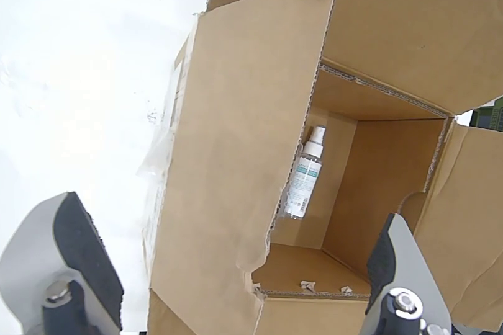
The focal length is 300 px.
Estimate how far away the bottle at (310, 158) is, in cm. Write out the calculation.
True span: about 14.2 cm
Endpoints: (290, 217), (322, 125)
Span in the image = sqrt((322 - 290)^2 + (217 - 125)^2) = 97 px
Distance = focal length * true span / span in the image = 300 * 14.2 / 97 = 43.9 cm
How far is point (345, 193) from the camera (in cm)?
48.7
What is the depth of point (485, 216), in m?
0.336
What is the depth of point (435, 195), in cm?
35.5
